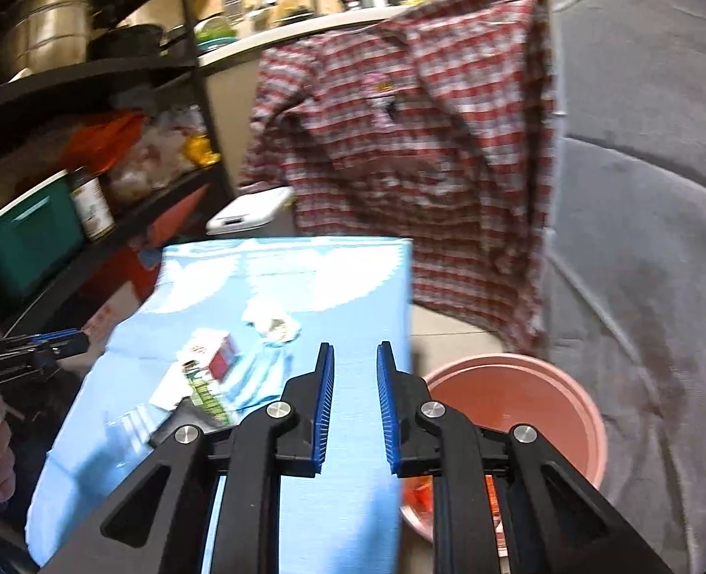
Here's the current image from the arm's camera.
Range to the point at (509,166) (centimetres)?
~40.8 cm.

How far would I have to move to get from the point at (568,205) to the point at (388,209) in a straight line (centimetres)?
~49.8 cm.

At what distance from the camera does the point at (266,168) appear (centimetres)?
~82.8 cm.

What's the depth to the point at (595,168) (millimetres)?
~258 mm.

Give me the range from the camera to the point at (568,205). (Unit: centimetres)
~33.8 cm.

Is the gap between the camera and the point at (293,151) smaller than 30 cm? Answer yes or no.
No.

